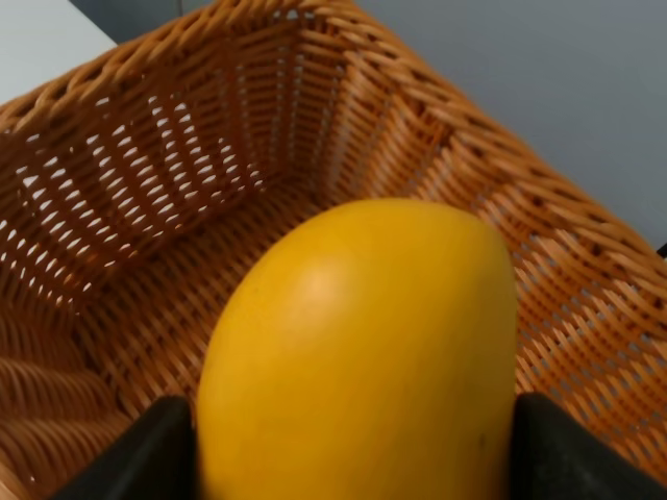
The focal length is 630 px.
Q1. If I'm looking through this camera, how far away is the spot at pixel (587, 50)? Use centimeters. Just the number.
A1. 43.0

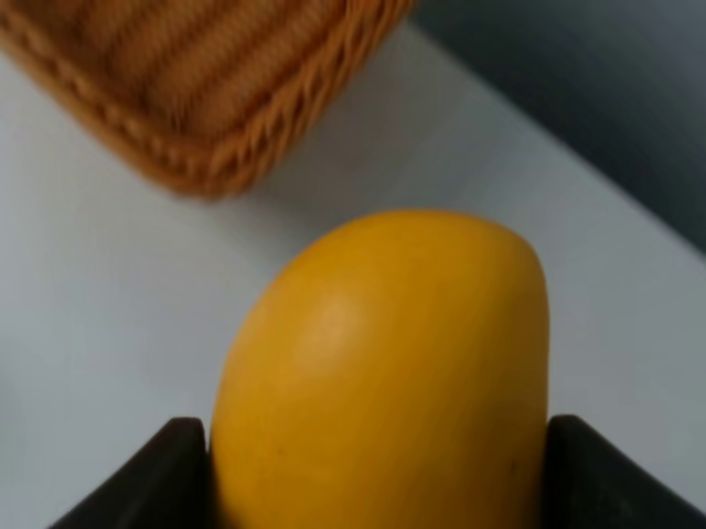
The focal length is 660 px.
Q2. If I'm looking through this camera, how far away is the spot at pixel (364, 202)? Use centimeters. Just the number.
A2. 36.0

